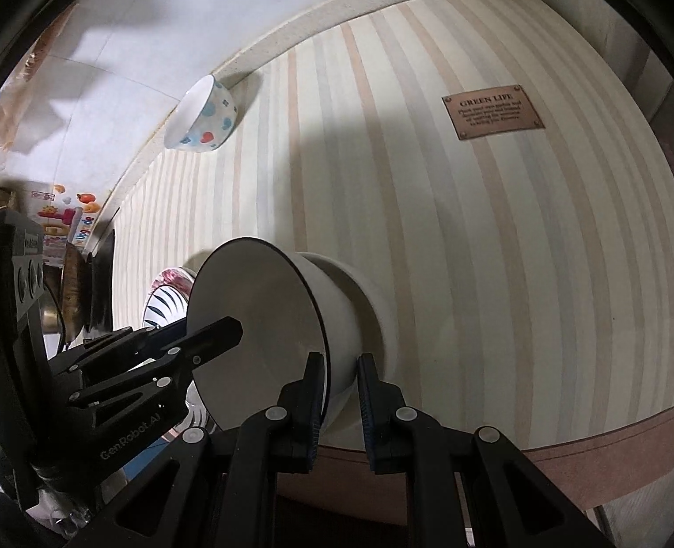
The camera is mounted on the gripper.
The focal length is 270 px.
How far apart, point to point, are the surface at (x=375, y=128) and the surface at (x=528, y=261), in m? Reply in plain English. The actual distance between the surface at (x=375, y=128) and the surface at (x=528, y=261) is close to 0.160 m.
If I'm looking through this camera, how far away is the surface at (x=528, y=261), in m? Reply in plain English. In this image, the depth of the surface at (x=528, y=261) is roughly 0.145 m.
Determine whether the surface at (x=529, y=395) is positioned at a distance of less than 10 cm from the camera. no
